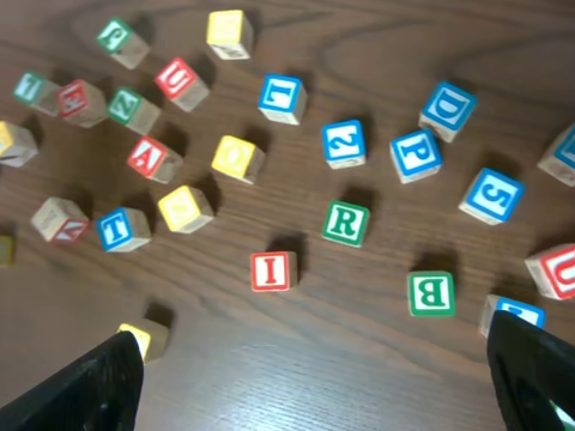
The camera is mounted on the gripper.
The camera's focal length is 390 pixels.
The real width of the cube near 445,114 is roughly 0.031 metres.
The nearer to the camera, of the blue block near 115,228 and the cube near 445,114, is the cube.
